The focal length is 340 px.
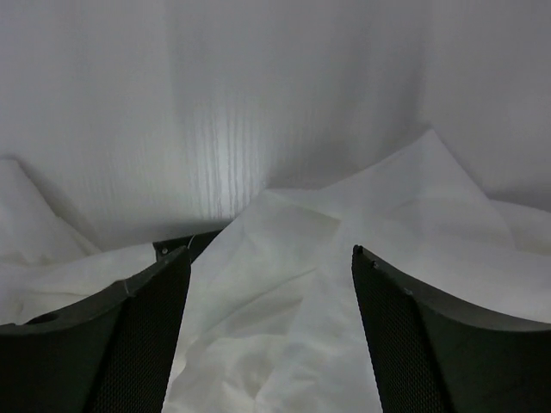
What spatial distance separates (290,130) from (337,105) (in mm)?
28

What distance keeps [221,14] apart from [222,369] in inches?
9.32

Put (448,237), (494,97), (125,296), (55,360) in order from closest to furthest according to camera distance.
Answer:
(55,360) < (125,296) < (494,97) < (448,237)

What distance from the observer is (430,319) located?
7.6 centimetres

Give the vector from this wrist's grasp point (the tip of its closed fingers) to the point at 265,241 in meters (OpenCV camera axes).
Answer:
(-0.003, 0.001, 0.062)

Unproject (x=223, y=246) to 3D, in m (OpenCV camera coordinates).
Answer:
(-0.033, 0.025, 0.218)

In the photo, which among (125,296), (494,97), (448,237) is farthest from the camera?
(448,237)

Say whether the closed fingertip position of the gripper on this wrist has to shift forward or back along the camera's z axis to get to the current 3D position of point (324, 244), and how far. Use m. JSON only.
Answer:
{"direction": "forward", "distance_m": 0.055}

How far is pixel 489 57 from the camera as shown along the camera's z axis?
6.21 inches

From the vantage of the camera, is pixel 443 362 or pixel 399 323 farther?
pixel 399 323

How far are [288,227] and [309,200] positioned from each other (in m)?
0.021

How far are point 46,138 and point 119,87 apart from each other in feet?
0.217

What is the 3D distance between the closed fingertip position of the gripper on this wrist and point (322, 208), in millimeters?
60

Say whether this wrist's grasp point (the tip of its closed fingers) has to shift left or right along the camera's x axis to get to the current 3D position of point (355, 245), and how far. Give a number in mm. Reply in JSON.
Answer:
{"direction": "right", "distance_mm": 49}

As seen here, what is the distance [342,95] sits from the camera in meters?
0.176

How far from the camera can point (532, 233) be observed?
0.180 meters

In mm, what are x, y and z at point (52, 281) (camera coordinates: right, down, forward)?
(-171, 57, 257)

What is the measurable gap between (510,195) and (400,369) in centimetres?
13.2

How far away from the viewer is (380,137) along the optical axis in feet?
0.586

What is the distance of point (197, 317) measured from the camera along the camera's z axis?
24.1cm

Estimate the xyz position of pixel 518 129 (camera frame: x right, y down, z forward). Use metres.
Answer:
(0.121, -0.039, 0.165)

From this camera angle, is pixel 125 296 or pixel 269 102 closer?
pixel 125 296

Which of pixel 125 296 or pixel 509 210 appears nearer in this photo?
pixel 125 296

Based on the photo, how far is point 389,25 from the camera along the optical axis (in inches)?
6.35

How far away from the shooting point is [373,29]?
0.163 metres

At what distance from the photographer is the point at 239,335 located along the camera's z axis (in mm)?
239

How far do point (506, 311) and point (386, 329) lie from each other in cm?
13.8
